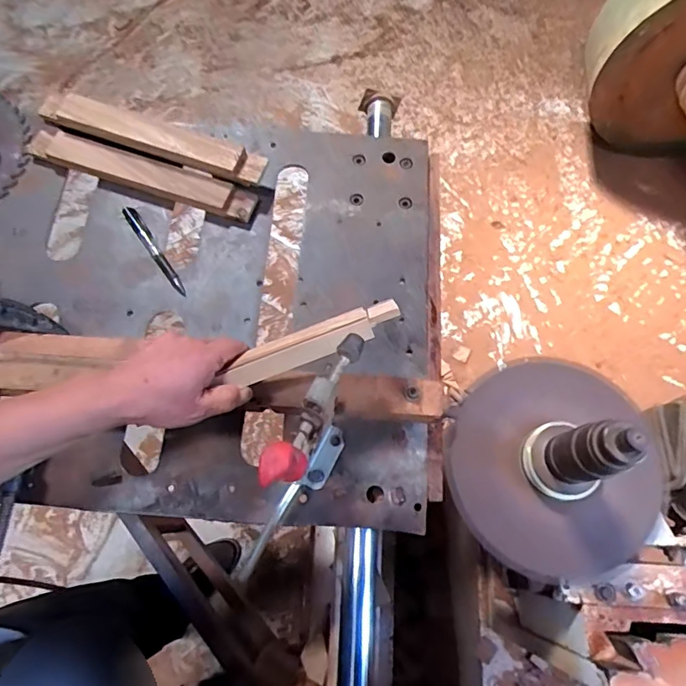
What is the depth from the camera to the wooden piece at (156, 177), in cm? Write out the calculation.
Edges: (31, 140), (255, 207)
Actual size across the line of sight ≈ 30.0 cm
Apparent size = sqrt((255 - 31)^2 + (207 - 140)^2) = 234 px
Focal length ≈ 500 px
Depth = focal length * actual size / apparent size = 500 * 30.0 / 234 = 64.1 cm
